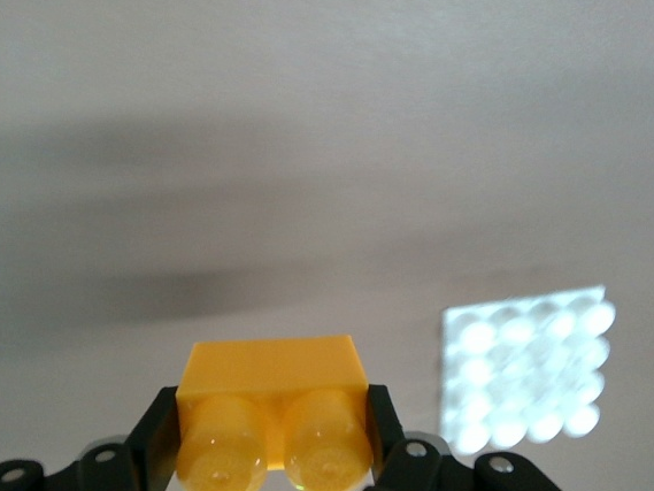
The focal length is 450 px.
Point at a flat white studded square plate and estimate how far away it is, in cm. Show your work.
Pixel: (524, 370)
Edge pixels: (441, 384), (606, 359)
Apparent size = √((606 - 441)² + (384 - 359)²) = 167 px
Physical size ≈ 13.8 cm
Distance = focal length · physical size / apparent size = 450 · 13.8 / 167 = 37.2 cm
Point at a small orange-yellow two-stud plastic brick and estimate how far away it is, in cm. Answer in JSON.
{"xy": [272, 426], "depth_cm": 14.5}
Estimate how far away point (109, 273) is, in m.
0.303
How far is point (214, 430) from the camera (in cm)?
13.2
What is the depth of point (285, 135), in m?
0.287
